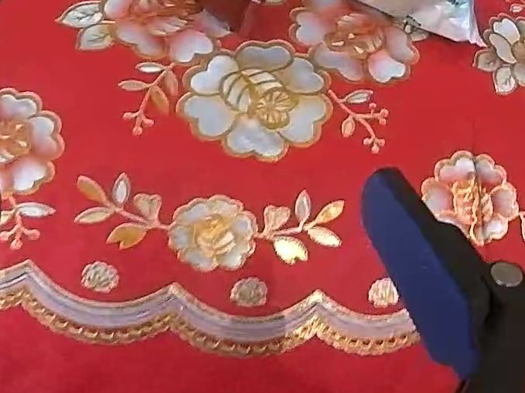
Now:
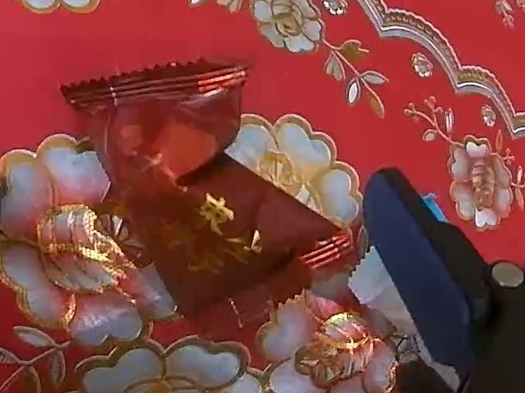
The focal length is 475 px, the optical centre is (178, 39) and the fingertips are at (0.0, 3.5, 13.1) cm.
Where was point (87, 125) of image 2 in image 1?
out of view
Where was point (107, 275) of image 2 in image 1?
[180, 21]
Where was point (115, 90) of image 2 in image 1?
out of view
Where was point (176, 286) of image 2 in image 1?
[222, 13]
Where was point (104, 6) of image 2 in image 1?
out of view
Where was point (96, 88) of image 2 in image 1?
out of view
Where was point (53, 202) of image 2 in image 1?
out of view
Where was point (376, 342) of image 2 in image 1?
[383, 27]
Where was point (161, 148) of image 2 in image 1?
out of view
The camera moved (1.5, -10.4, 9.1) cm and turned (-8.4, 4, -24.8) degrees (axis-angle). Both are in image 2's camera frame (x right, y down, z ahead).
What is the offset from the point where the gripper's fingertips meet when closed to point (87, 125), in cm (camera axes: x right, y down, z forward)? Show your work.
Same point in image 1: out of view, so can't triangulate
Depth ≈ 12.6 cm
Right of the camera = (x - centre x) * depth / focal length = (87 - 178) * 12.6 / 475 = -2.4 cm
Down from the camera = (y - centre y) * depth / focal length = (125 - 39) * 12.6 / 475 = 2.3 cm
From the fingertips = (right, down, depth) - fingertips = (-2.4, 2.3, 12.6) - (0.0, 3.5, 13.1) = (-2.4, -1.2, -0.5) cm
If I closed now, would that point be between the fingertips? maybe
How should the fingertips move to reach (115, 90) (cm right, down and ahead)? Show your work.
Same point in image 1: out of view, so can't triangulate
Depth ≈ 11.8 cm
Right of the camera = (x - centre x) * depth / focal length = (115 - 178) * 11.8 / 475 = -1.6 cm
Down from the camera = (y - centre y) * depth / focal length = (90 - 39) * 11.8 / 475 = 1.3 cm
From the fingertips = (right, down, depth) - fingertips = (-1.6, 1.3, 11.8) - (0.0, 3.5, 13.1) = (-1.6, -2.2, -1.3) cm
If I closed now, would that point be between the fingertips? no
